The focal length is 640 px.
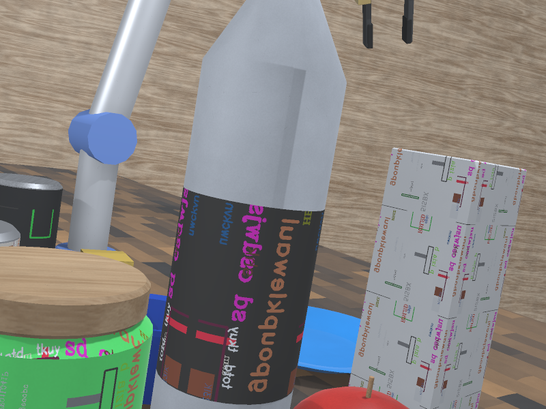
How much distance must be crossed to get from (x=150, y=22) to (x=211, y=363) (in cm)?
44.7

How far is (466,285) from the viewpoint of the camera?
423 millimetres

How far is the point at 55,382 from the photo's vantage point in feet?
0.719

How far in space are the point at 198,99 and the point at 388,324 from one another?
201 millimetres

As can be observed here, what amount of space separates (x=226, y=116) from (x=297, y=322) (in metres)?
0.128

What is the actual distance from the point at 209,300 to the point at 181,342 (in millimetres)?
32

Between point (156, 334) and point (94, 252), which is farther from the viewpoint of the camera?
point (94, 252)

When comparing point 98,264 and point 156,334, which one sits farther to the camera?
point 156,334

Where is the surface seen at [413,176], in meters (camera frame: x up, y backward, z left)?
(0.019, -0.434, -0.095)

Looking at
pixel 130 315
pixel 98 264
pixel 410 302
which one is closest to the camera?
pixel 130 315

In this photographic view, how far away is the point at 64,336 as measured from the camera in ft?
0.728

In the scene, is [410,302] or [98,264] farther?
[410,302]

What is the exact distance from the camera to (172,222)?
1.215 metres

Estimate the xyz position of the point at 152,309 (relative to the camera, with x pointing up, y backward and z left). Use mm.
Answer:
(-86, -522, 98)

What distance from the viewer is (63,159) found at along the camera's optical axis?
2791 mm

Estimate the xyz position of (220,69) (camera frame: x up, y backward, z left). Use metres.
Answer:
(0.075, -0.358, 0.029)

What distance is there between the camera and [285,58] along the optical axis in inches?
13.69

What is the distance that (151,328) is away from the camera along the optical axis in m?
0.262

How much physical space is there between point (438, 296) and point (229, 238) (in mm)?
151

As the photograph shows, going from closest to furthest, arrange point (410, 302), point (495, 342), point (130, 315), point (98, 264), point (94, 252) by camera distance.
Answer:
point (130, 315), point (98, 264), point (410, 302), point (94, 252), point (495, 342)

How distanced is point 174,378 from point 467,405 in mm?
219

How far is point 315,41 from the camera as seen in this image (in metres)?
0.360

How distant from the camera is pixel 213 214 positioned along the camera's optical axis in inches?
14.15
